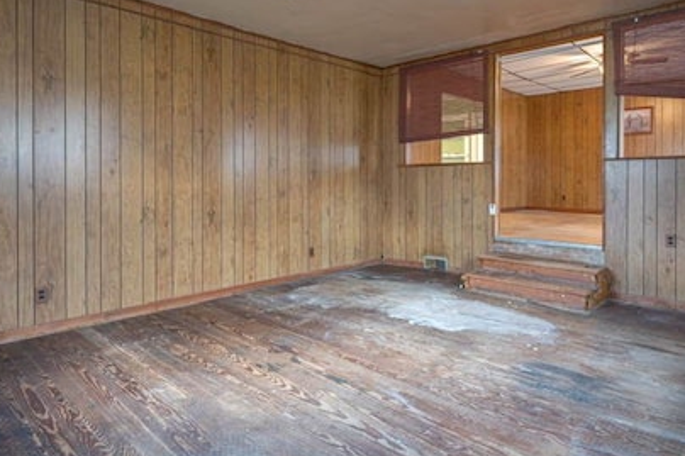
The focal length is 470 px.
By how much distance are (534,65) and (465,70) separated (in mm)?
2079

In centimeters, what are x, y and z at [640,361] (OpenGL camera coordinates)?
(180, -81, -275)

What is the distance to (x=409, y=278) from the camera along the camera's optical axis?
528cm

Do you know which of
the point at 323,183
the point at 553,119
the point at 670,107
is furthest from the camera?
the point at 553,119

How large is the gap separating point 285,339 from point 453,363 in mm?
1176

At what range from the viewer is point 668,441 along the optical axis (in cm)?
192

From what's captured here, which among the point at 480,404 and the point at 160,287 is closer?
the point at 480,404

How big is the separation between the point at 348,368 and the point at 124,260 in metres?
2.27

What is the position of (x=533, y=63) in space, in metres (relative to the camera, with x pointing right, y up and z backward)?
(2.76, 2.37, -6.51)

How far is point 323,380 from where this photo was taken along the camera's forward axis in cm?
264

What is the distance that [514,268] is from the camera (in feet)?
15.2

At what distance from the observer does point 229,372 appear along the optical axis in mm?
2810

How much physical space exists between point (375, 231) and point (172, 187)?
2.82 m

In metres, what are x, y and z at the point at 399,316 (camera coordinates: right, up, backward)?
(0.48, -0.71, -3.84)

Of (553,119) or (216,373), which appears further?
(553,119)

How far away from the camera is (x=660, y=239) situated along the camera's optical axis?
3902 millimetres

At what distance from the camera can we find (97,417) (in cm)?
233

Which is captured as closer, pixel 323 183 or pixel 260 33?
pixel 260 33

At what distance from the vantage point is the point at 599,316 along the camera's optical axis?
369 cm

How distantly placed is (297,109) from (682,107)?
6259mm

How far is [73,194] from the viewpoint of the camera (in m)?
3.74

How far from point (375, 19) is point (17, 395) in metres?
3.78

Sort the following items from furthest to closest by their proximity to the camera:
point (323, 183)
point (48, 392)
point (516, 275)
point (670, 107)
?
point (670, 107) → point (323, 183) → point (516, 275) → point (48, 392)
